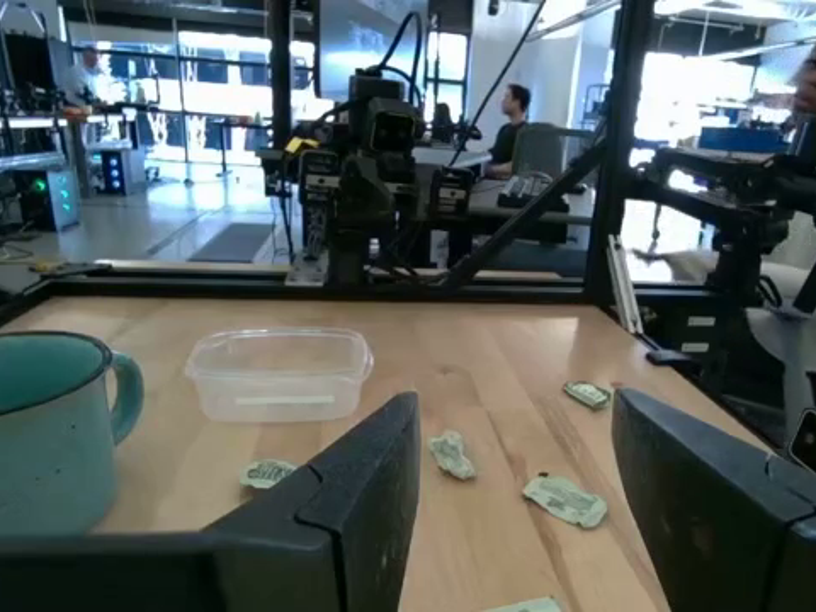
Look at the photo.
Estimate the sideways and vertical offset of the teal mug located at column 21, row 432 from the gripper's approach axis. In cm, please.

22.9 centimetres left, 9.3 centimetres down

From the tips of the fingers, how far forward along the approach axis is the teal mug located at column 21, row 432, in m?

0.135 metres

